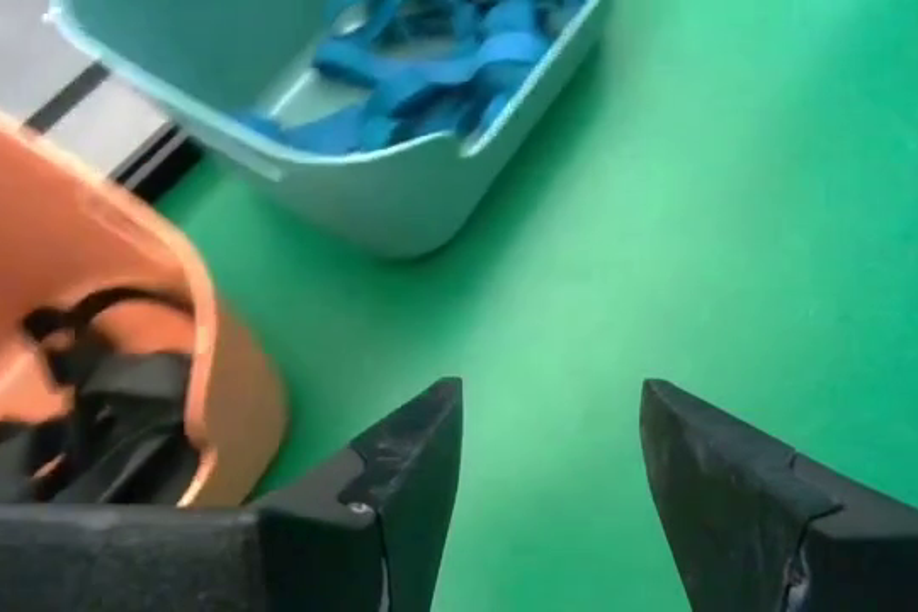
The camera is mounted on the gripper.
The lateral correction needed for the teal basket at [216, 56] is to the left.
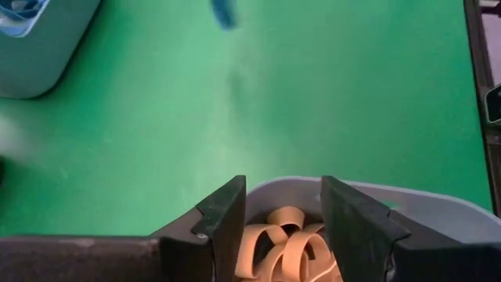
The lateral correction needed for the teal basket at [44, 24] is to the left.
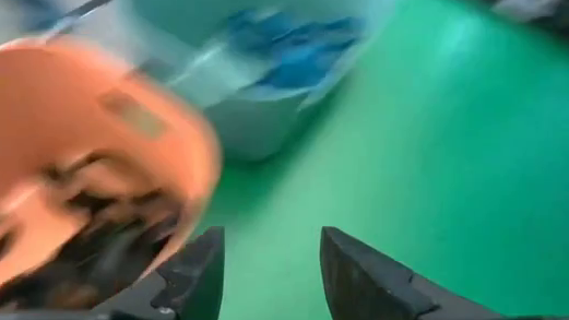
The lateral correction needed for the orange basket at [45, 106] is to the left.
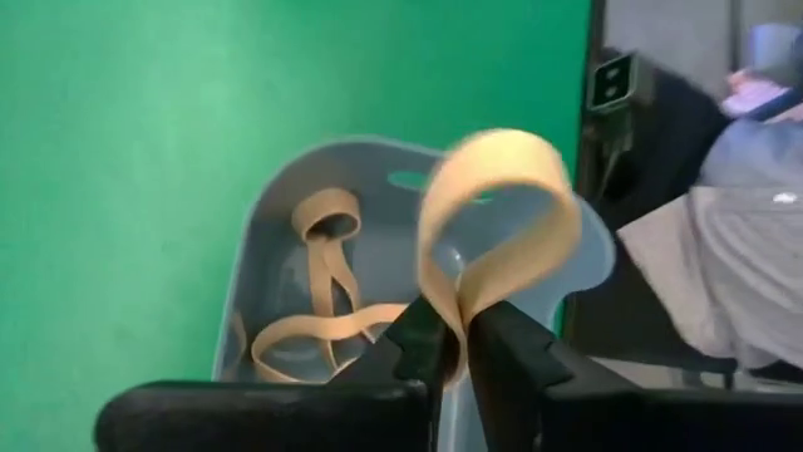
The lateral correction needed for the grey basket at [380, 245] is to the left.
